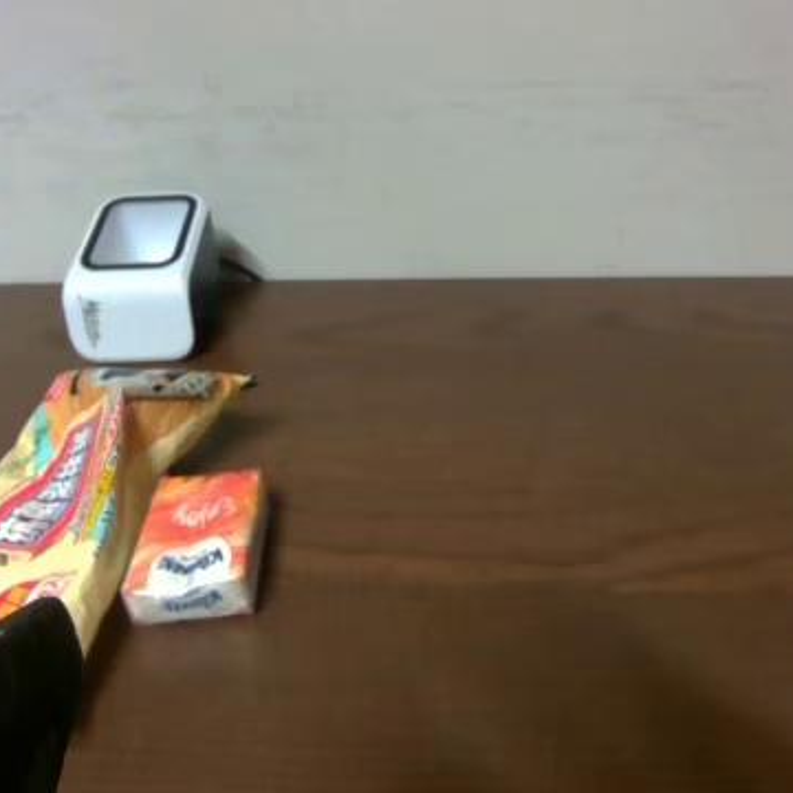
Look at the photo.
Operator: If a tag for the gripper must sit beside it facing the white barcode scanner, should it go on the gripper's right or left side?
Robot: left
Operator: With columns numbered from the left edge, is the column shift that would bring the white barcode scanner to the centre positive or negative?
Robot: positive
